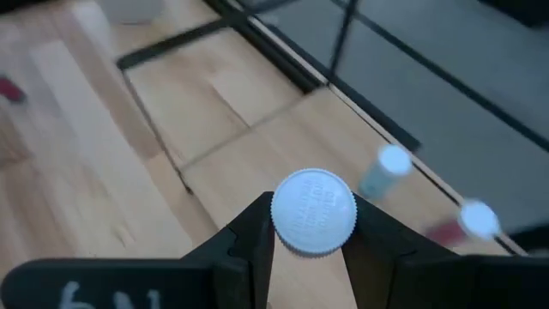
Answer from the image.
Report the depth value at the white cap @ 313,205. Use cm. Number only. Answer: 8.4
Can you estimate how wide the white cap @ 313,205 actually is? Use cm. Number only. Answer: 2.5
